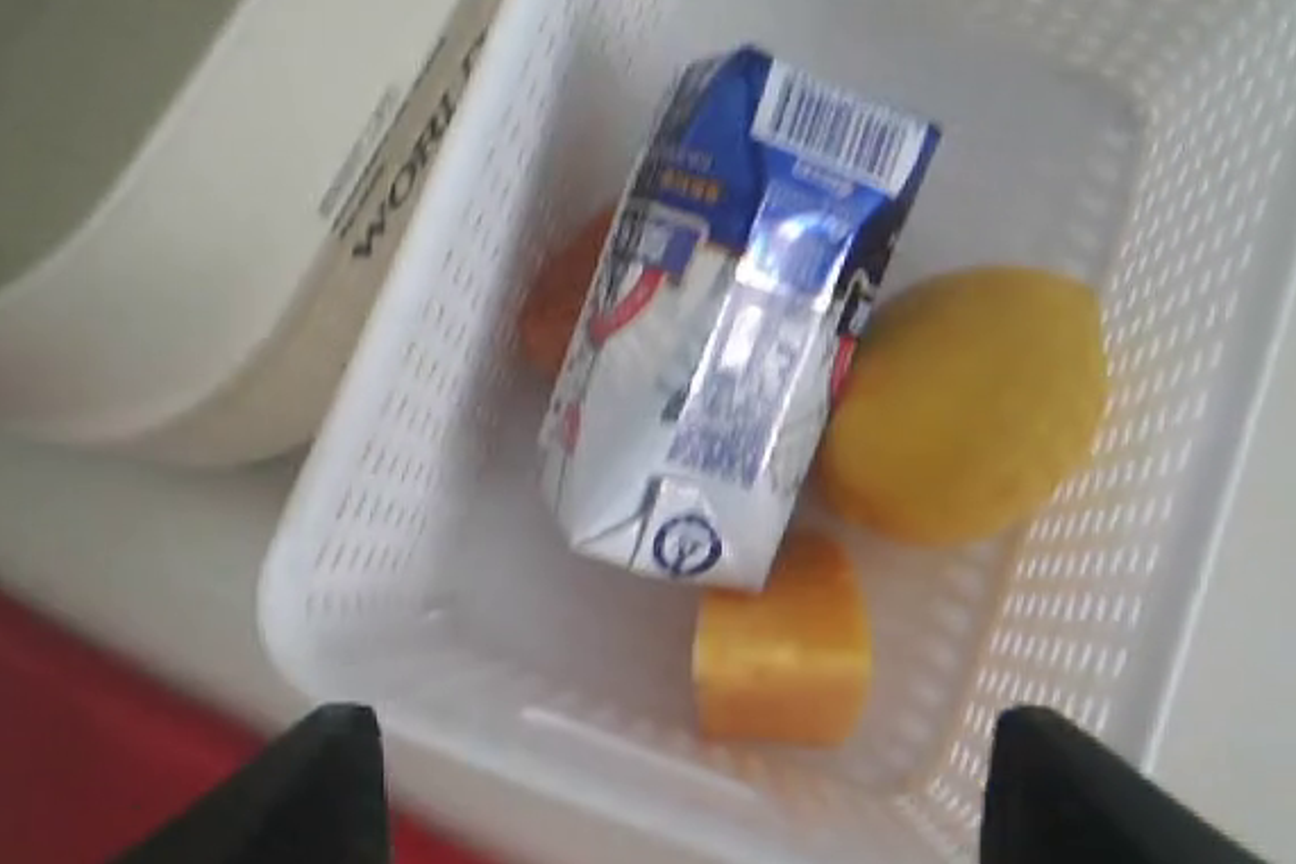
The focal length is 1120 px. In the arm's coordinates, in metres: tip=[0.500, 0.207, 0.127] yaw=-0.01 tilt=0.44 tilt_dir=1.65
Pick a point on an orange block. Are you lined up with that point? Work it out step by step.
Orange block: at (779, 642)
Spot straight below the gripper: (700, 689)
Error right in the picture ≈ 0.015 m
Error up in the picture ≈ 0.009 m
Picture right, in the arm's axes = (cos(yaw), sin(yaw)) = (cos(-0.01), sin(-0.01)) = (1.000, -0.010)
Picture up, in the arm's axes = (-sin(yaw), cos(yaw)) = (0.010, 1.000)
Move = error right * picture right + error up * picture up = 0.015 * (1.000, -0.010) + 0.009 * (0.010, 1.000) = (0.015, 0.009) m
Target = tip + move = (0.500, 0.207) + (0.015, 0.009) = (0.515, 0.216) m
Distance to move = sqrt(0.015^2 + 0.009^2) = 0.017 m
Lined up (within 0.02 m)? 0.017 < 0.02, so yes
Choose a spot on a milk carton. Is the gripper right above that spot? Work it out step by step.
Milk carton: at (734, 316)
Spot straight below the gripper: (700, 689)
Error right in the picture ≈ 0.005 m
Error up in the picture ≈ 0.069 m
Picture right, in the arm's axes = (cos(yaw), sin(yaw)) = (cos(-0.01), sin(-0.01)) = (1.000, -0.010)
Picture up, in the arm's axes = (-sin(yaw), cos(yaw)) = (0.010, 1.000)
Move = error right * picture right + error up * picture up = 0.005 * (1.000, -0.010) + 0.069 * (0.010, 1.000) = (0.006, 0.069) m
Target = tip + move = (0.500, 0.207) + (0.006, 0.069) = (0.506, 0.276) m
Distance to move = sqrt(0.006^2 + 0.069^2) = 0.069 m
Lined up (within 0.02 m)? 0.069 >= 0.02, so no
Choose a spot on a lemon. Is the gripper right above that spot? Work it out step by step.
Lemon: at (963, 404)
Spot straight below the gripper: (700, 689)
Error right in the picture ≈ 0.051 m
Error up in the picture ≈ 0.057 m
Picture right, in the arm's axes = (cos(yaw), sin(yaw)) = (cos(-0.01), sin(-0.01)) = (1.000, -0.010)
Picture up, in the arm's axes = (-sin(yaw), cos(yaw)) = (0.010, 1.000)
Move = error right * picture right + error up * picture up = 0.051 * (1.000, -0.010) + 0.057 * (0.010, 1.000) = (0.052, 0.056) m
Target = tip + move = (0.500, 0.207) + (0.052, 0.056) = (0.552, 0.263) m
Distance to move = sqrt(0.052^2 + 0.056^2) = 0.076 m
Lined up (within 0.02 m)? 0.076 >= 0.02, so no
